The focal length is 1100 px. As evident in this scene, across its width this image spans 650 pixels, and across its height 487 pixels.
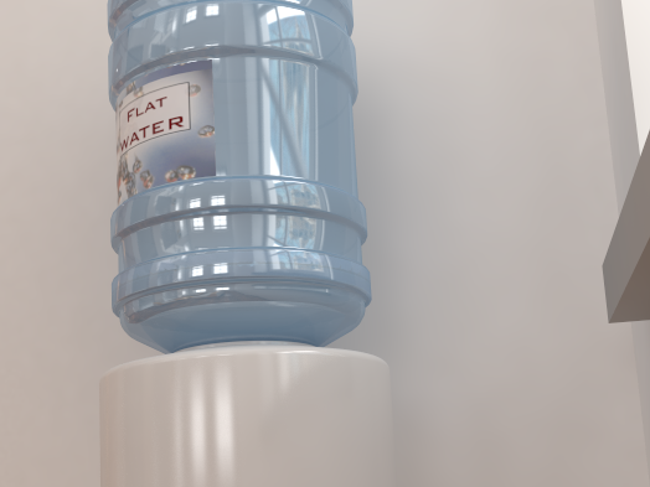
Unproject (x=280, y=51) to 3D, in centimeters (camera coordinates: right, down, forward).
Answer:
(-6, -26, 152)

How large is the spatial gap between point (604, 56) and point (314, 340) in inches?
27.7

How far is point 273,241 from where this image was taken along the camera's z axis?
1453mm

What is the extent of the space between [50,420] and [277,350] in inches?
25.9

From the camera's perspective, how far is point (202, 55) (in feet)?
4.96

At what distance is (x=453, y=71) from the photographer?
1.91 meters

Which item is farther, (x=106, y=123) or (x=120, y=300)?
(x=106, y=123)

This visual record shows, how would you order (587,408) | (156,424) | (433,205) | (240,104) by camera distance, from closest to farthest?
(156,424) → (240,104) → (587,408) → (433,205)

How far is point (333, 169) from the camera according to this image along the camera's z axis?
154 cm

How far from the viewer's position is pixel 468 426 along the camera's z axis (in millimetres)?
1757

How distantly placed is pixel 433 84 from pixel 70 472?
91 cm

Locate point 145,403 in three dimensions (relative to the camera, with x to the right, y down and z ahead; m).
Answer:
(-0.23, 0.20, 1.40)

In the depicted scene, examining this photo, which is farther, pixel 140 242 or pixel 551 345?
pixel 551 345

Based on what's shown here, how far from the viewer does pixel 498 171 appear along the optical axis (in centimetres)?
186

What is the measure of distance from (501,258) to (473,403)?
245mm

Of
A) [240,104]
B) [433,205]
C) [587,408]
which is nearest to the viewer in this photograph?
[240,104]

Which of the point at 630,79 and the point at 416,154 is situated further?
the point at 416,154

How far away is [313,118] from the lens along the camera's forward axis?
1535 mm

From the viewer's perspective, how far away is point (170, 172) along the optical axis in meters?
1.49

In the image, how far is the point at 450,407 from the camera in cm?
177

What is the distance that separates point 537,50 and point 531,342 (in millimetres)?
508

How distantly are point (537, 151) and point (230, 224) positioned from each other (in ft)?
2.10

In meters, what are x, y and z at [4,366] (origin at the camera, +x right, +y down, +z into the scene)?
(-0.56, 0.21, 1.91)
